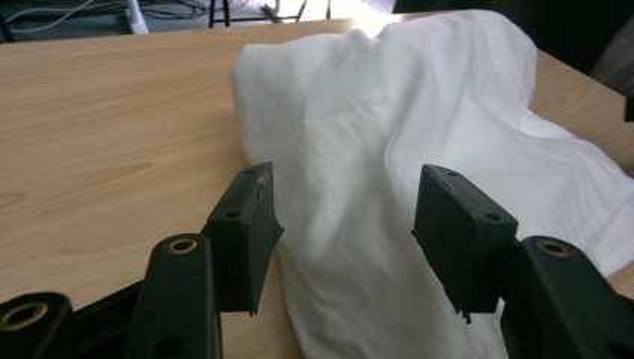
- distance from camera to pixel [69, 90]: 26.8 centimetres
- which farther pixel [121, 267] or pixel [171, 15]: pixel [171, 15]
- Distance (pixel [290, 290], pixel [171, 15]): 195.1 centimetres
- nearer item, pixel [278, 32] vs pixel [296, 220]: pixel [296, 220]
